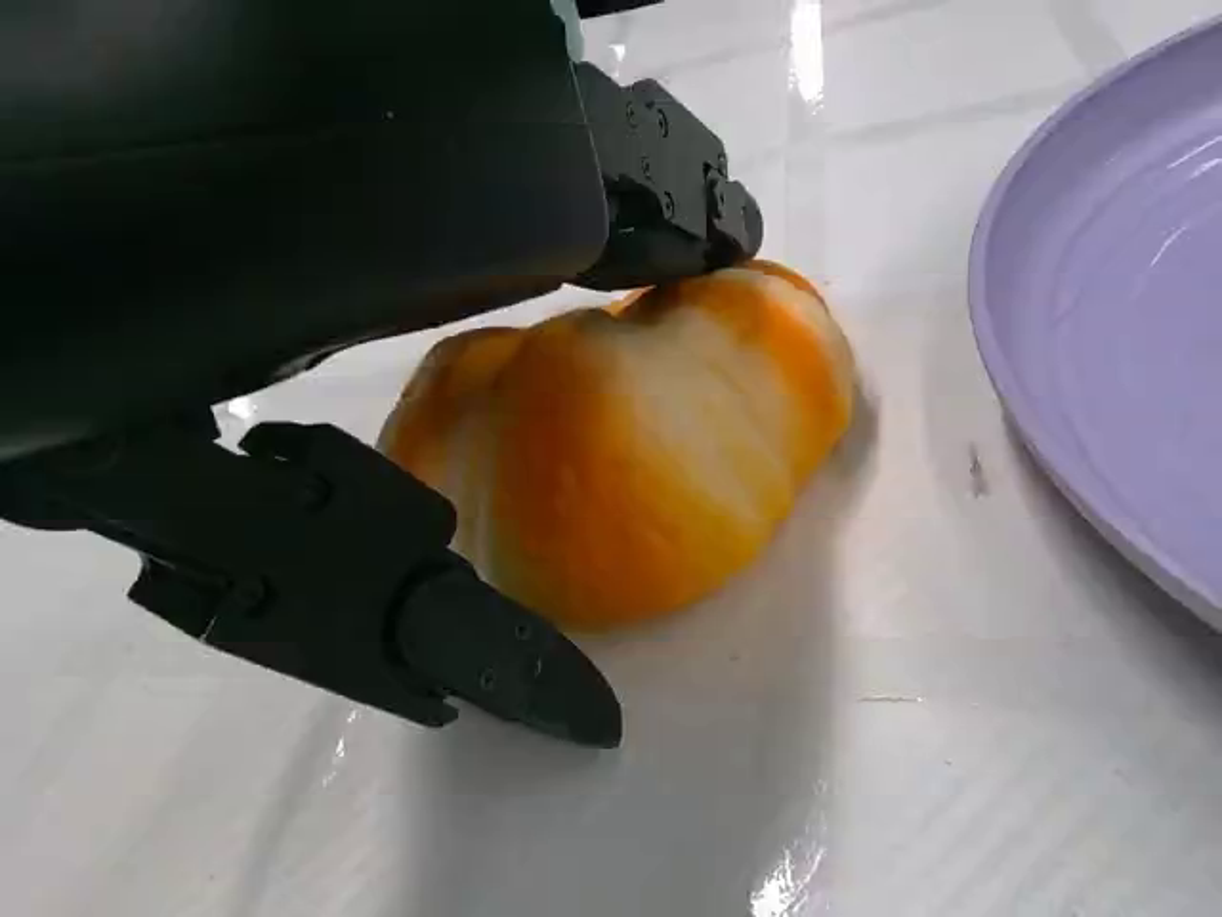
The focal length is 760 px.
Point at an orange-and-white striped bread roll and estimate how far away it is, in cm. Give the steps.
Pixel: (631, 461)
Endpoints: (593, 308), (668, 614)
Span in pixels = √((668 - 593)² + (614 - 308)²) = 315 px
Actual span ≈ 5.6 cm
Depth = focal length × actual span / span in pixels = 760 × 5.6 / 315 = 13.5 cm
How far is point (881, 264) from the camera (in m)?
0.196
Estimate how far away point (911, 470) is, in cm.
15.2
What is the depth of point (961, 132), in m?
0.222
